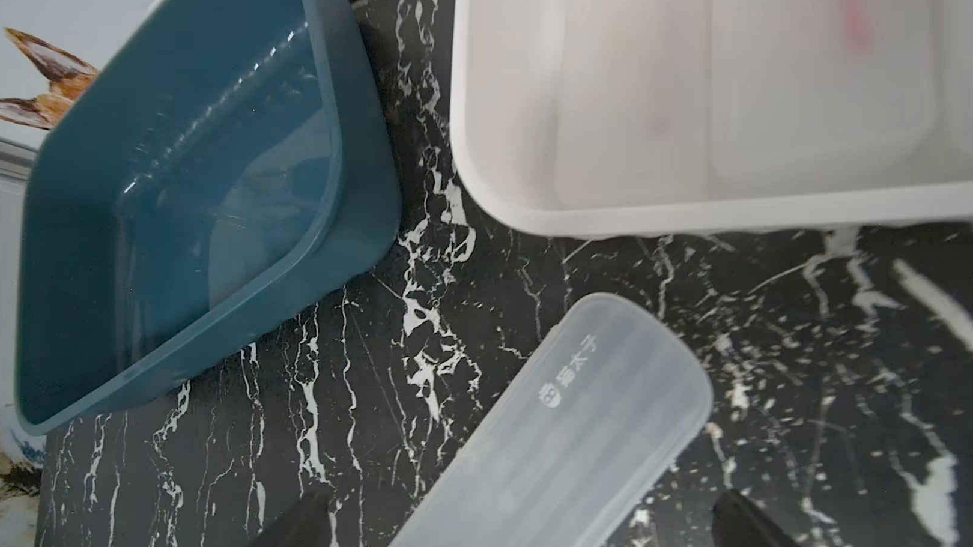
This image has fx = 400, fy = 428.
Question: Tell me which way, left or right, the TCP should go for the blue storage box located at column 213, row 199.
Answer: The lateral correction needed for the blue storage box located at column 213, row 199 is to the left.

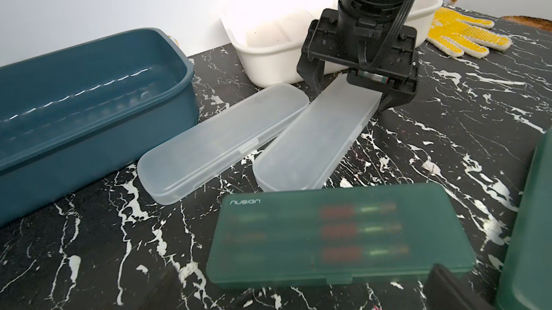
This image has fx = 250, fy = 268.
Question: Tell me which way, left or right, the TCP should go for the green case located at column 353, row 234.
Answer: The lateral correction needed for the green case located at column 353, row 234 is to the right.

